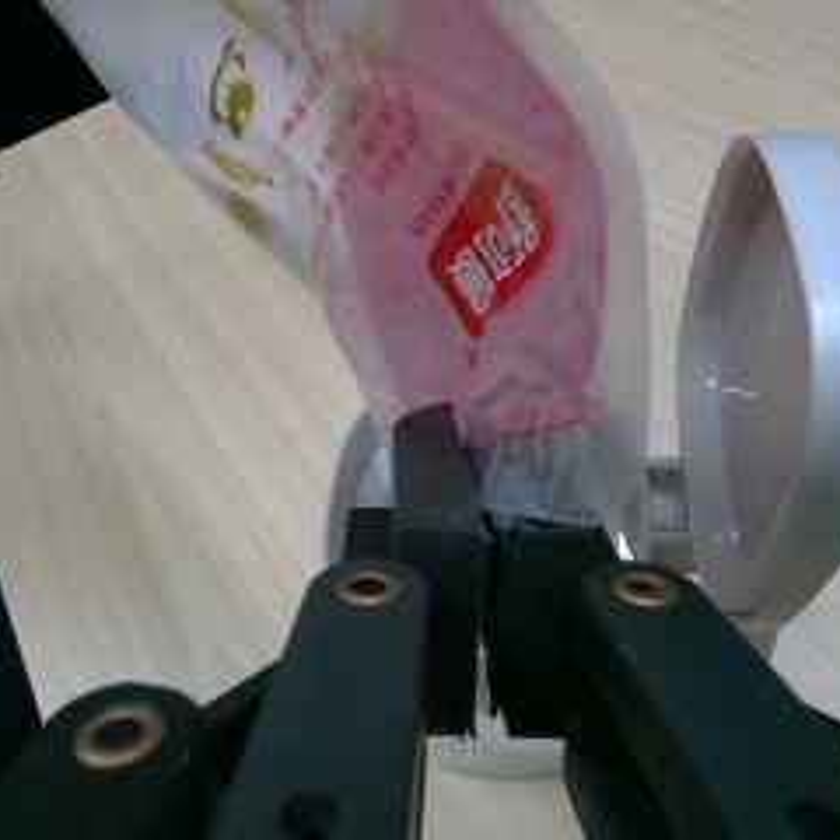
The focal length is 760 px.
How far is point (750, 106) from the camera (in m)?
0.424
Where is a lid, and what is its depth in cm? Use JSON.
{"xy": [750, 334], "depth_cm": 15.6}
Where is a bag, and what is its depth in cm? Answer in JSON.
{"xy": [397, 131], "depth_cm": 11.0}
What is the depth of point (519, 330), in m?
0.101
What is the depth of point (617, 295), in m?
0.092
